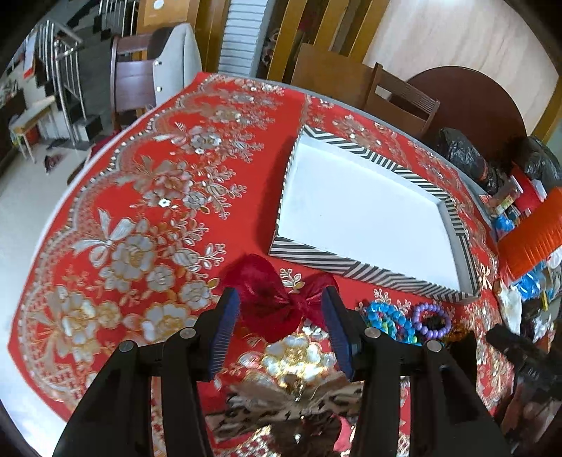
The spot at pixel (430, 135) and the red floral tablecloth seen at (147, 196) are 1155 mm apart.
The actual distance between the spot at pixel (306, 133) and the spot at pixel (393, 323) is close to 300 mm.
In the comparison between the spot at pixel (358, 59) and the red floral tablecloth seen at (147, 196), the closer to the camera is the red floral tablecloth seen at (147, 196).
The spot at pixel (430, 135) appears at a camera distance of 792 mm.
